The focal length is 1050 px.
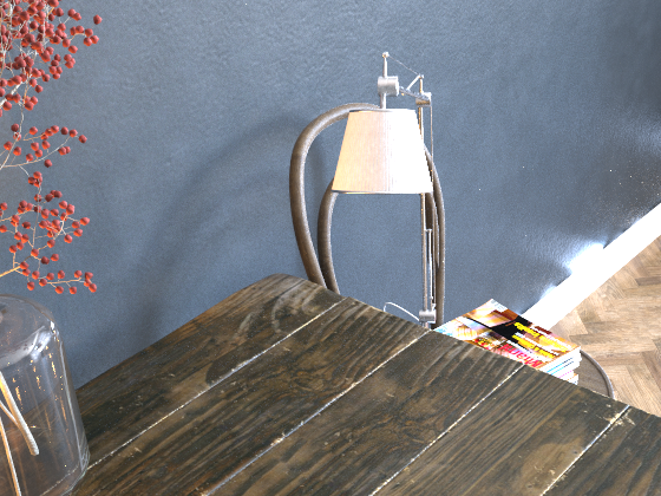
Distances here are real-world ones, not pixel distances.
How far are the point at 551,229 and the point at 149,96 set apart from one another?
1.44 m

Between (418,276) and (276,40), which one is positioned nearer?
(276,40)

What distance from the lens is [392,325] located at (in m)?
1.56

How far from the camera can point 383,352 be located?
150 centimetres

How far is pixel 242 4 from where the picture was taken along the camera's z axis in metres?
1.70

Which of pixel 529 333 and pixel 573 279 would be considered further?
pixel 573 279

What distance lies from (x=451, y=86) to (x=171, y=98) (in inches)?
30.3

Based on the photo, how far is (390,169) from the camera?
1.16 metres

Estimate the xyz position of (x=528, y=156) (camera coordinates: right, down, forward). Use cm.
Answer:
(48, -22, 255)

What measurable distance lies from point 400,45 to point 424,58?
0.09 metres

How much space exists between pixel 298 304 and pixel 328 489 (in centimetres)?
44

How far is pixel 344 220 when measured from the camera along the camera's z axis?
2061 mm

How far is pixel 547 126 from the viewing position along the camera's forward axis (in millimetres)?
2581

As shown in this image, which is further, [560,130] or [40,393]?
[560,130]

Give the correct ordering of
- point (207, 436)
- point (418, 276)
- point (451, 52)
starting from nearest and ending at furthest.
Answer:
1. point (207, 436)
2. point (451, 52)
3. point (418, 276)

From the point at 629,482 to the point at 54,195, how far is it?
2.42ft

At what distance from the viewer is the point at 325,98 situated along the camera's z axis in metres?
1.92

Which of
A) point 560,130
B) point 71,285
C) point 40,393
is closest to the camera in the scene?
point 40,393

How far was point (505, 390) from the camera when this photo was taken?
140 centimetres

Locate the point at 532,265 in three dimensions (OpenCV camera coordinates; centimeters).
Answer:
(53, 5, 273)

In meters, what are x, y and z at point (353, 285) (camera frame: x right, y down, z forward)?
(0.05, 0.08, 2.14)

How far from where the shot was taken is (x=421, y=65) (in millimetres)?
2117

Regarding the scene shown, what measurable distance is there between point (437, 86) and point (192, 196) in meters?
0.68
